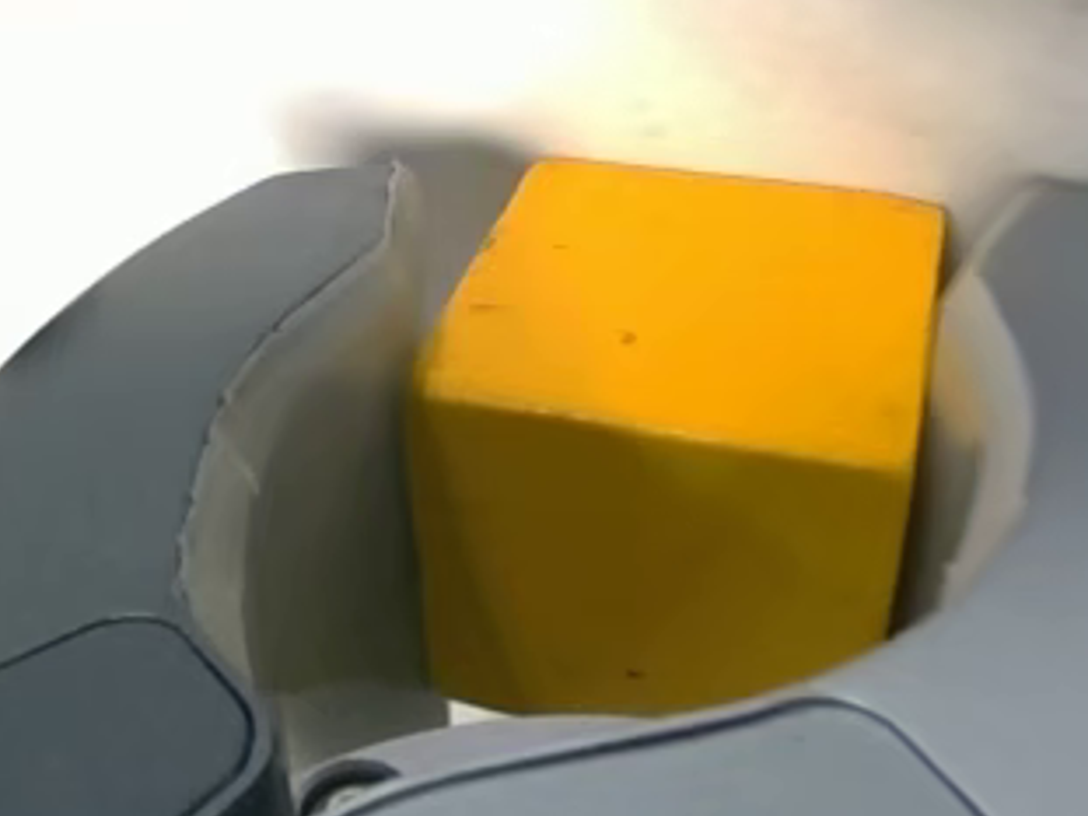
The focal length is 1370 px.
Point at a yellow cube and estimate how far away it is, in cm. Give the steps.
Pixel: (666, 408)
Endpoints: (406, 420), (910, 476)
Size in pixels = √((910 - 406)² + (476 - 420)²) = 507 px
Real size ≈ 3.9 cm
Depth = focal length × real size / size in pixels = 1370 × 3.9 / 507 = 10.5 cm
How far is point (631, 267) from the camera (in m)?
0.121
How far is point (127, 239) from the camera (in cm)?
17.0
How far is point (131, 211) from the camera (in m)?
0.167
